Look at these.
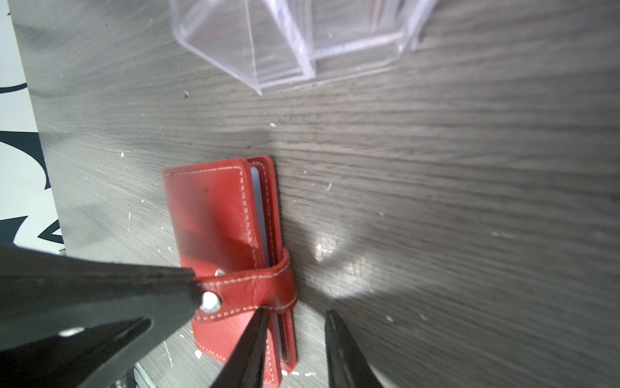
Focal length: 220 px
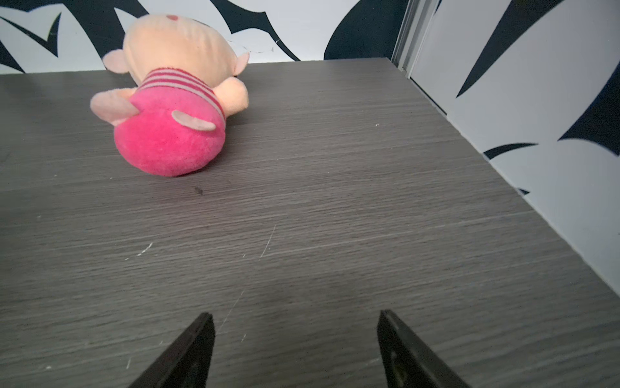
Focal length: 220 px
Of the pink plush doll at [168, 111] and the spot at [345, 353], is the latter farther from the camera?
No.
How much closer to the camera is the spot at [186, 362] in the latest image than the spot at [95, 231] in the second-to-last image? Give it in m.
0.218
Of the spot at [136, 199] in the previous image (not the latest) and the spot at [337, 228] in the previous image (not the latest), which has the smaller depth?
spot at [337, 228] in the previous image (not the latest)
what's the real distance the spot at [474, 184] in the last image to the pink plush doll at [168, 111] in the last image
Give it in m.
0.286
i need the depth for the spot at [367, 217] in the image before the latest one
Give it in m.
0.078
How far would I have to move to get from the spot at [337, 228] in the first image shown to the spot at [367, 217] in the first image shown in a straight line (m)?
0.013
